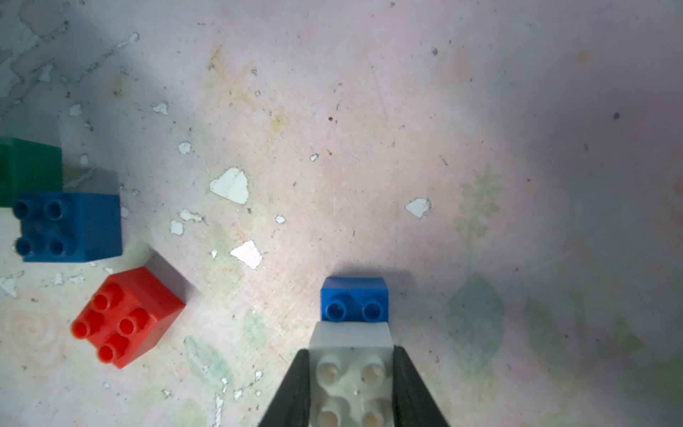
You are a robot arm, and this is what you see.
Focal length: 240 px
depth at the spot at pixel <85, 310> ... 11 centimeters.
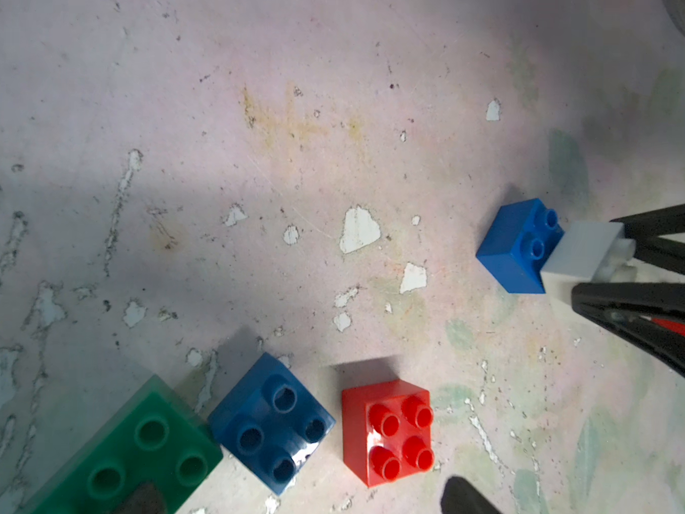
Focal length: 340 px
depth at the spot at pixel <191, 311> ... 11 centimeters.
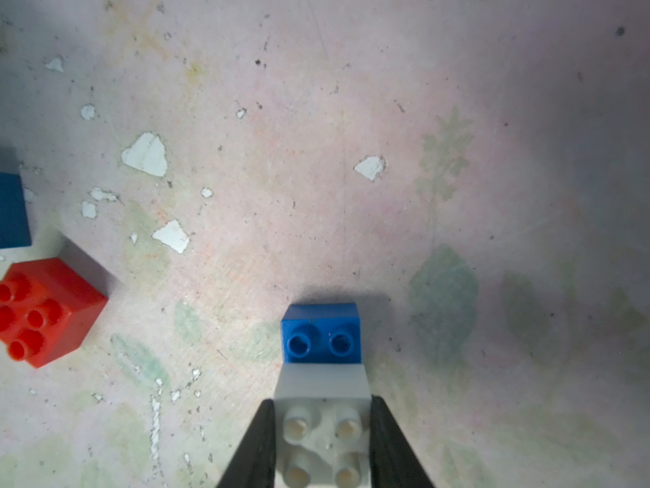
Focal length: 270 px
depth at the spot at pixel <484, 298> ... 13 centimeters.
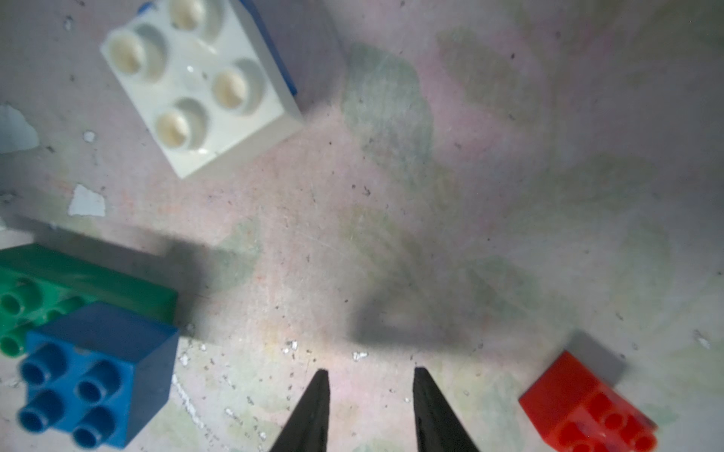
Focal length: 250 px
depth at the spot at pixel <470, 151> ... 10 centimeters.
